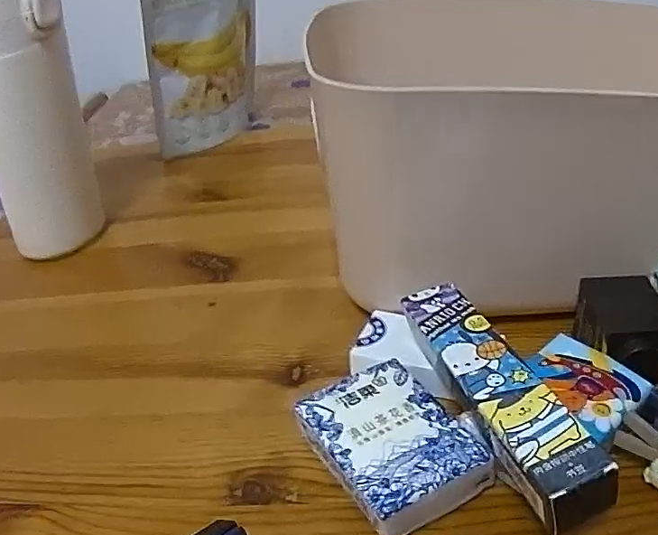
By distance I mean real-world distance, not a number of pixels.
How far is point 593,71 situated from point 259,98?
1.021 feet

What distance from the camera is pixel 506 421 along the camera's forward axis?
0.200 m

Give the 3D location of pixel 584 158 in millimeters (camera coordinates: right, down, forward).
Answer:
(97, -44, 246)

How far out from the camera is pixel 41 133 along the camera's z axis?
0.367 metres

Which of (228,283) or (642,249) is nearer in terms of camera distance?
(642,249)

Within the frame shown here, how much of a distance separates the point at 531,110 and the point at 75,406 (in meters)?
0.232

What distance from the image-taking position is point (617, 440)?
0.738 feet

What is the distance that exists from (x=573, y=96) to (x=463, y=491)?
0.485 ft

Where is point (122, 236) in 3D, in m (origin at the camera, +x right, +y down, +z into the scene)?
(-0.134, -0.023, 0.423)

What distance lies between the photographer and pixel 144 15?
0.444m

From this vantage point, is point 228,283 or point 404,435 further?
point 228,283

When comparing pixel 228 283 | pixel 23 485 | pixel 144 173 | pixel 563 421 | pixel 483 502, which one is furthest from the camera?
pixel 144 173

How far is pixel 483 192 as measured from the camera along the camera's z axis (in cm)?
26.0

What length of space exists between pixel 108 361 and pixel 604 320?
0.755 feet

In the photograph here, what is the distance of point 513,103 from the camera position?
234mm

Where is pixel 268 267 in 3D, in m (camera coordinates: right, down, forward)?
(-0.033, -0.001, 0.370)

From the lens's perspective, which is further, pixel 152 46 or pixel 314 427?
pixel 152 46

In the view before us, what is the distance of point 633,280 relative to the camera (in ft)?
0.910

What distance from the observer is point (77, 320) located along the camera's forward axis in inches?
13.77

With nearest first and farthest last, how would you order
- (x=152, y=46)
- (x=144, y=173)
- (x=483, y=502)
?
(x=483, y=502) < (x=152, y=46) < (x=144, y=173)

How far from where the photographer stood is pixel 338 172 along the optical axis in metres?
0.276

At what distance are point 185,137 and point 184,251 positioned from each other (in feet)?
0.497

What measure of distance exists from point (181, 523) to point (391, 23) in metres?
0.318
